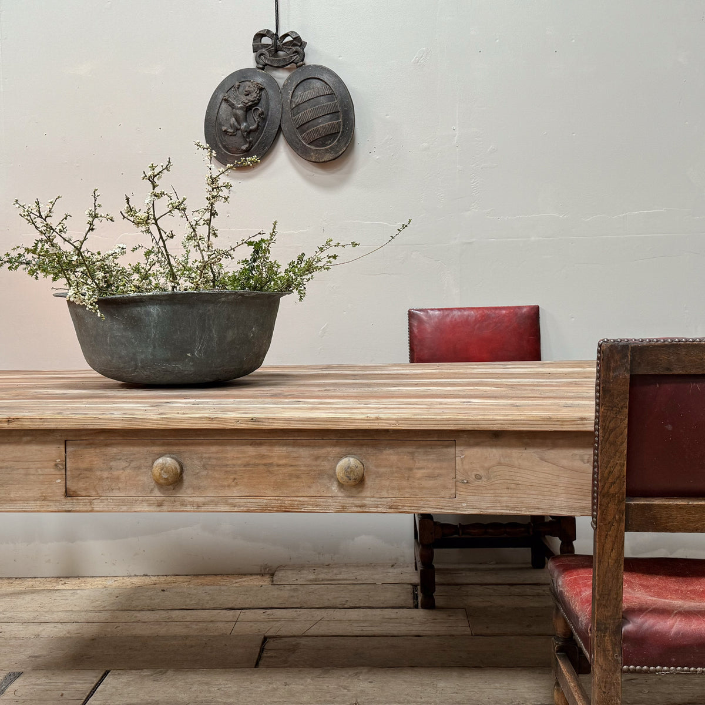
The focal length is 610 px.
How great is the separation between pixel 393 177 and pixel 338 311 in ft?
1.69

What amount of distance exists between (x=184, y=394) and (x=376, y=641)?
3.07 ft

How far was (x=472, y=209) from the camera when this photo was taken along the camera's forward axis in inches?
86.0

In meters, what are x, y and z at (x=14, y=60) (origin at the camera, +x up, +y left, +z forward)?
(1.06, 1.23, 2.24)

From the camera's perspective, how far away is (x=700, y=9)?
2121mm

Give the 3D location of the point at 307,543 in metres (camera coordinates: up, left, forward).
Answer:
(-0.68, 0.16, 2.20)

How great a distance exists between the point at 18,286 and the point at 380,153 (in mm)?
1423

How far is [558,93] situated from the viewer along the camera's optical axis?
2158 mm

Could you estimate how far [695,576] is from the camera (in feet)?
3.02

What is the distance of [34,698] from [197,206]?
5.13 feet

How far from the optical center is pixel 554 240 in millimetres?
2166

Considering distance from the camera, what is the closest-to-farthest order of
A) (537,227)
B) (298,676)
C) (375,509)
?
(375,509)
(298,676)
(537,227)

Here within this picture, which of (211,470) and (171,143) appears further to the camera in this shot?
(171,143)

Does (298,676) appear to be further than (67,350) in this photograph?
No

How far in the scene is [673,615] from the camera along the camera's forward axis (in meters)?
0.77

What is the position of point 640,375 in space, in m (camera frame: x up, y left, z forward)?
(-0.03, -0.32, 0.69)

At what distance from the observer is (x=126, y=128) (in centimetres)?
223

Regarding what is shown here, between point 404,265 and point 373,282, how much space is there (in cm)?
13

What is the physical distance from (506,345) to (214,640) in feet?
3.95

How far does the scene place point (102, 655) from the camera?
1574 mm

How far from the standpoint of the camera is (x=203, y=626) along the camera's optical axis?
1738 millimetres

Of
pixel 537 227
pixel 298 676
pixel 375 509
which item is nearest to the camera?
pixel 375 509
